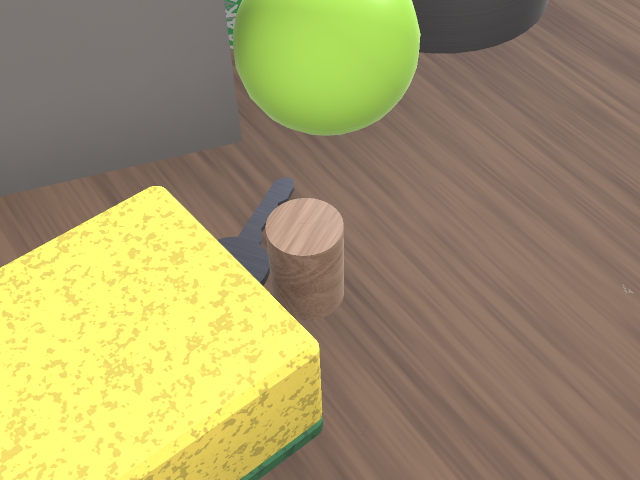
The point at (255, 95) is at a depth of 285 mm.
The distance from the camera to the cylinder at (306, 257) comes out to 231 mm.
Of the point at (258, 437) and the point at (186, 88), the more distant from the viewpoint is the point at (186, 88).
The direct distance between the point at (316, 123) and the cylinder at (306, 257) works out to 67 mm.
